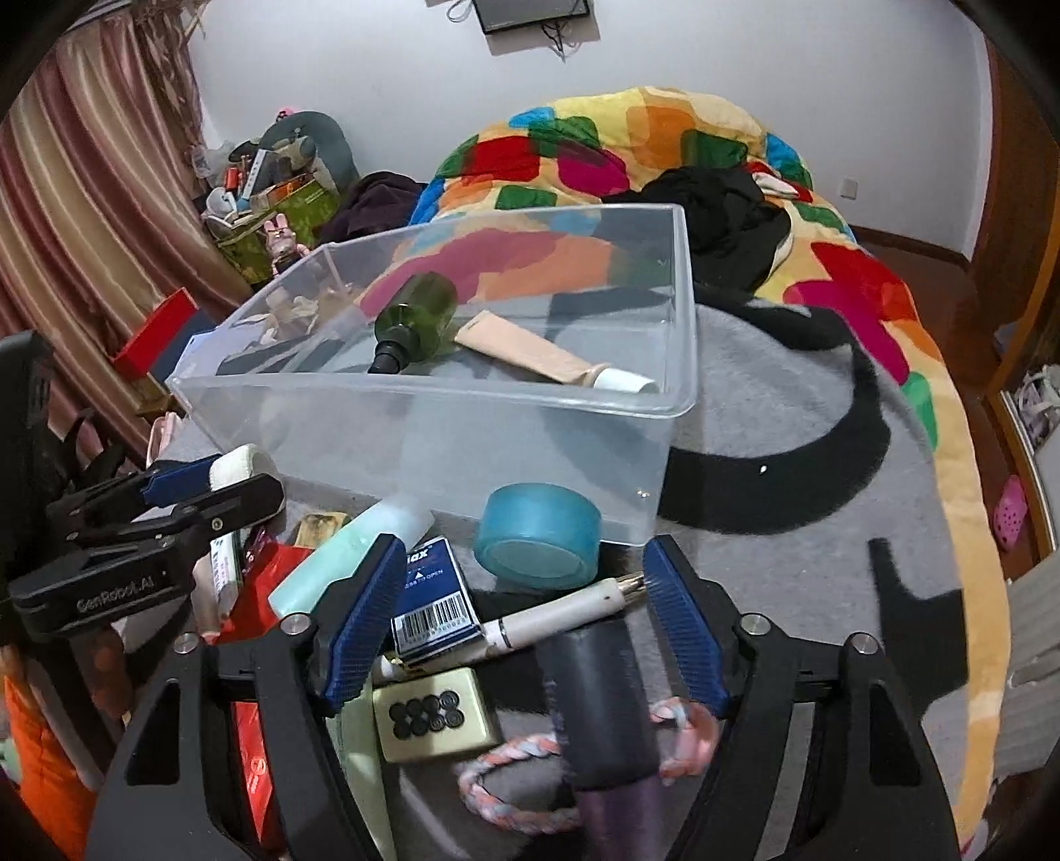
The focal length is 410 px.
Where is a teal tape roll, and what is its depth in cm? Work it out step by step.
Position in the image: (540, 532)
Edges: (477, 530), (599, 543)
Size in pixels = sqrt((599 - 477)^2 + (543 - 530)^2) = 123 px
Physical size ≈ 3.7 cm
Distance = focal length * physical size / size in pixels = 410 * 3.7 / 123 = 12.3 cm
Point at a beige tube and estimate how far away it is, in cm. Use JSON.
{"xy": [536, 354], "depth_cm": 21.0}
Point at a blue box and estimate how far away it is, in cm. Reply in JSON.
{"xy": [434, 607], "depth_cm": 12.1}
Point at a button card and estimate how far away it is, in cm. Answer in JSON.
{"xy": [430, 722], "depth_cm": 9.4}
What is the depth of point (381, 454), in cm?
14.2
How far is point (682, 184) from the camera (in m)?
0.536
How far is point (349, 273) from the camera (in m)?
0.274
